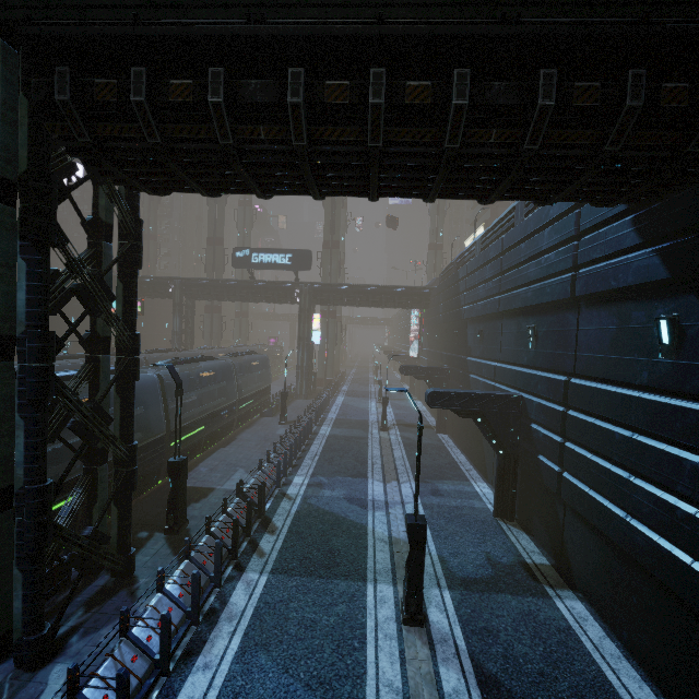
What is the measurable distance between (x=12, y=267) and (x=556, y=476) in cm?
1468

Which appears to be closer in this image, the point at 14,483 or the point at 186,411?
the point at 14,483

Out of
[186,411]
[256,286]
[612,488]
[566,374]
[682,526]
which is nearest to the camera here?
[682,526]

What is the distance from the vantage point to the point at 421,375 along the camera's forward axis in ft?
83.8

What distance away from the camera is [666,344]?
726 cm

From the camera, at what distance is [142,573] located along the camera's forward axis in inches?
383

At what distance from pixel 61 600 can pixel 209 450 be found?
45.9 ft

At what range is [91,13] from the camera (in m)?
5.92

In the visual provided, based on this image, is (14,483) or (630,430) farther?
(630,430)

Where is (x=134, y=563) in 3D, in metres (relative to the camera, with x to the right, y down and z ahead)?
(-5.96, 5.93, 9.71)

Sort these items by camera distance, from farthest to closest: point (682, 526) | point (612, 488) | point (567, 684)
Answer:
point (612, 488)
point (567, 684)
point (682, 526)

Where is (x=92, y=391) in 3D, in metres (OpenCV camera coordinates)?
(-6.86, 1.12, 9.32)

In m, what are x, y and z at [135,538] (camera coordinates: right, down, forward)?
(-6.91, 6.13, 11.31)

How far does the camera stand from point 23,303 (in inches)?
260

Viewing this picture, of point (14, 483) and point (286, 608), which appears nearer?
point (14, 483)

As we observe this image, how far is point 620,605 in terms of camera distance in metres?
8.20

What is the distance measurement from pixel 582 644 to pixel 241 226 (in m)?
60.2

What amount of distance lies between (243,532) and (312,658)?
5.06m

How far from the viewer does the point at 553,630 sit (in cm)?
845

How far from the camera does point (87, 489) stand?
930 cm

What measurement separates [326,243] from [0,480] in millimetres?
42114

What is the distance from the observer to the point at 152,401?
50.2ft

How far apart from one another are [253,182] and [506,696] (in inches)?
457
